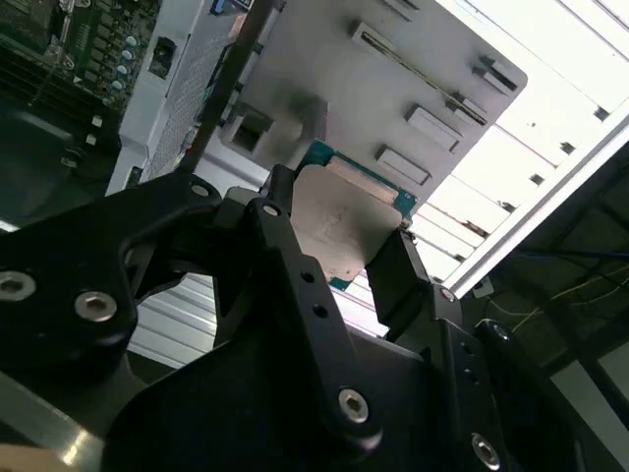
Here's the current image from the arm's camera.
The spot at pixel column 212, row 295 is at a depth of 50.2 cm.
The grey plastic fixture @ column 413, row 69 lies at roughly 34.2 cm from the camera.
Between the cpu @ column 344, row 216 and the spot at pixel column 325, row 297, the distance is 6.5 cm.
